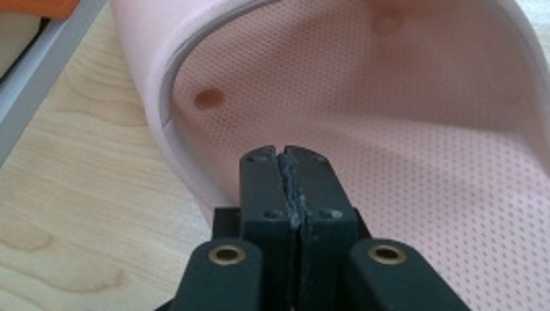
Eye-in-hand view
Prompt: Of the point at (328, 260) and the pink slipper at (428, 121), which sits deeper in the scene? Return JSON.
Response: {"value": "pink slipper at (428, 121)"}

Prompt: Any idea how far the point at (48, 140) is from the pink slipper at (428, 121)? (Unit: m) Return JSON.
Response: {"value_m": 0.150}

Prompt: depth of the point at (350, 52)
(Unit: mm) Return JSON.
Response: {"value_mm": 171}

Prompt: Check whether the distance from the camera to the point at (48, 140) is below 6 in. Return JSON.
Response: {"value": false}

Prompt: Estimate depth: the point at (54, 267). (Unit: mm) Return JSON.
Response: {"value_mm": 156}

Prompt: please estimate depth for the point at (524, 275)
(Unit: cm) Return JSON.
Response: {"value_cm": 11.3}

